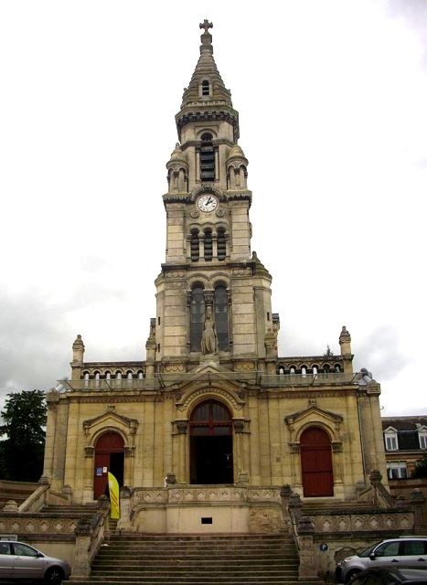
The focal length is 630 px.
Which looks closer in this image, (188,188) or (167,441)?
(167,441)

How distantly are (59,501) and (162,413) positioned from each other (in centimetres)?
692

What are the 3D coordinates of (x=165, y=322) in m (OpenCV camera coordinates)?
(-2.84, 1.77, 37.62)

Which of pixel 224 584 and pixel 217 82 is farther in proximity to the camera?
pixel 217 82

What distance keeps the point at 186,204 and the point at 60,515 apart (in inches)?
922

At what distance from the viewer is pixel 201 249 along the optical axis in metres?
39.7

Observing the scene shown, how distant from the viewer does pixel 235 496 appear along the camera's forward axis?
85.2 ft

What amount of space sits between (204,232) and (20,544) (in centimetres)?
2463

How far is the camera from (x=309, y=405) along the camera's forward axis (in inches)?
1352

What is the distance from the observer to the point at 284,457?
33.6 meters

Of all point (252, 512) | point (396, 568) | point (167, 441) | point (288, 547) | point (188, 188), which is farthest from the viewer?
point (188, 188)

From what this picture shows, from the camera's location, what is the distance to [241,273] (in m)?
38.5

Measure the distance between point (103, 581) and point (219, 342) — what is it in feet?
64.9

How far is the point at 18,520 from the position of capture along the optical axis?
72.8 ft

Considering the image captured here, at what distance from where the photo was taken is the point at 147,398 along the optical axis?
35062mm

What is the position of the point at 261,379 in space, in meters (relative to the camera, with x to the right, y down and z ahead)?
(2.62, 4.81, 34.69)

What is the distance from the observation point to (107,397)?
35.2m

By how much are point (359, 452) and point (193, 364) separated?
1040cm

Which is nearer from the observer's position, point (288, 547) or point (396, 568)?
point (396, 568)

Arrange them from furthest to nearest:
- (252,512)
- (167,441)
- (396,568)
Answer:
(167,441)
(252,512)
(396,568)

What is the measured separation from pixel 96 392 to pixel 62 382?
2.19 m

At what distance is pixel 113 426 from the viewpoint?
3466cm

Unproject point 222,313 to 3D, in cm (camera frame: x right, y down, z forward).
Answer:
(55, 125, 3825)
